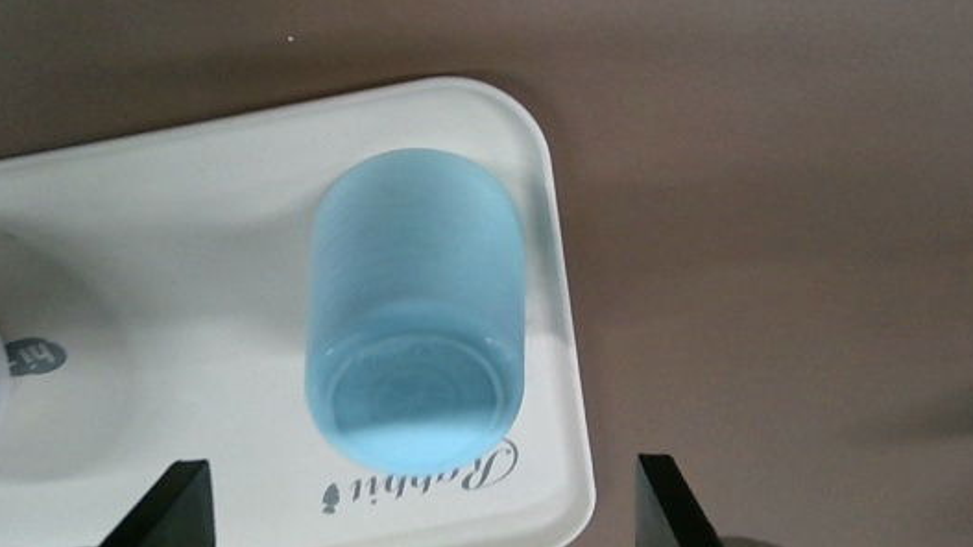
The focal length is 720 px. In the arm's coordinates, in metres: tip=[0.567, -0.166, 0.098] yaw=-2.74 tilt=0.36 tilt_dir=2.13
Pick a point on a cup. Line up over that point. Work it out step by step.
Cup: pixel (416, 328)
Where the gripper would land: (427, 438)
Error right in the image ≈ -0.001 m
Error up in the image ≈ 0.029 m
Image right, in the arm's axes = (cos(yaw), sin(yaw)) = (cos(-2.74), sin(-2.74)) = (-0.920, -0.391)
Image up, in the arm's axes = (-sin(yaw), cos(yaw)) = (0.391, -0.920)
Move = error right × image right + error up × image up = -0.001 × (-0.920, -0.391) + 0.029 × (0.391, -0.920) = (0.012, -0.026) m
New position = tip + move = (0.567, -0.166) + (0.012, -0.026) = (0.579, -0.192) m
Length of the move = √(0.012² + (-0.026)²) = 0.029 m
Lined up already (within 0.02 m)? 0.029 ≥ 0.02, so no
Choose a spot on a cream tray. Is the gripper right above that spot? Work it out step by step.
Cream tray: pixel (152, 283)
Where the gripper would land: (427, 438)
Error right in the image ≈ -0.098 m
Error up in the image ≈ -0.008 m (as if seen from straight overhead; perspective puts the point's pixel above the landing spot)
Image right, in the arm's axes = (cos(yaw), sin(yaw)) = (cos(-2.74), sin(-2.74)) = (-0.920, -0.391)
Image up, in the arm's axes = (-sin(yaw), cos(yaw)) = (0.391, -0.920)
Move = error right × image right + error up × image up = -0.098 × (-0.920, -0.391) + (-0.008) × (0.391, -0.920) = (0.087, 0.046) m
New position = tip + move = (0.567, -0.166) + (0.087, 0.046) = (0.654, -0.120) m
Length of the move = √(0.087² + 0.046²) = 0.098 m
Lined up (within 0.02 m)? 0.098 ≥ 0.02, so no
